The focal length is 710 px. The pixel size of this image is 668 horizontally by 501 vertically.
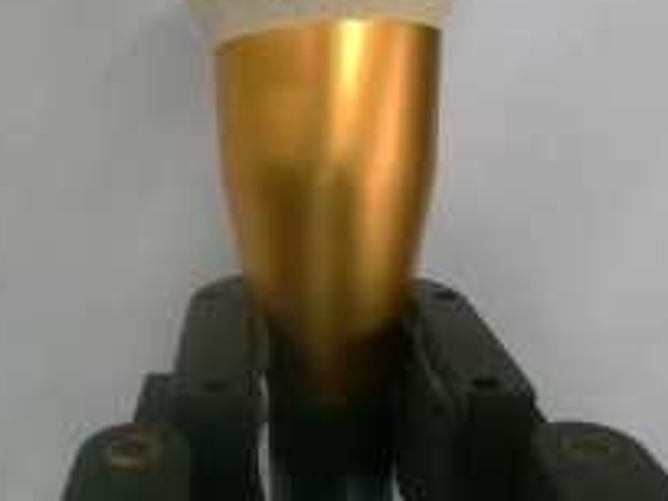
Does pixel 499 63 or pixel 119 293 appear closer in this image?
pixel 119 293

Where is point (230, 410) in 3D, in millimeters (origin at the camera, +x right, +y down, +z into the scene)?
(-9, 15, 64)

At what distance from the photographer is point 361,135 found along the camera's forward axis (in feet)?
0.245

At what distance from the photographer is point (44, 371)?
0.127 m

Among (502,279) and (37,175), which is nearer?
(37,175)

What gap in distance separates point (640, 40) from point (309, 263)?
13.3cm

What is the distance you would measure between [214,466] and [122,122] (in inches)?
3.56

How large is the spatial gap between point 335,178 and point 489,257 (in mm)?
89

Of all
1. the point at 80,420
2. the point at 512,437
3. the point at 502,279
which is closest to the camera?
the point at 512,437

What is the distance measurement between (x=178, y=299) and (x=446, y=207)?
60 millimetres

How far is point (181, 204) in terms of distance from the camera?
13.8cm

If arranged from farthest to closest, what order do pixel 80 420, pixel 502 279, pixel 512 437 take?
1. pixel 502 279
2. pixel 80 420
3. pixel 512 437

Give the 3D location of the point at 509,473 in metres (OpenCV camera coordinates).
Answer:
(0.016, 0.021, 0.068)

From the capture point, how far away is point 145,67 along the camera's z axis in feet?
0.459

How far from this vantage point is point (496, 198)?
0.160 meters

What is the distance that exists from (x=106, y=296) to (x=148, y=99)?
4.0 cm

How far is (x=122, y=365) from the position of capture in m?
0.131

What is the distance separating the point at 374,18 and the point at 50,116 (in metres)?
0.083

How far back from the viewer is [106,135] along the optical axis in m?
0.136

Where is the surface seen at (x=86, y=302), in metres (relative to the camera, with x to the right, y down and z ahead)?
(-0.047, 0.010, 0.131)

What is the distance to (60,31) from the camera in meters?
0.135

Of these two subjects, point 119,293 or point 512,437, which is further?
point 119,293

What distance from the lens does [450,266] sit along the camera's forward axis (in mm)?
154
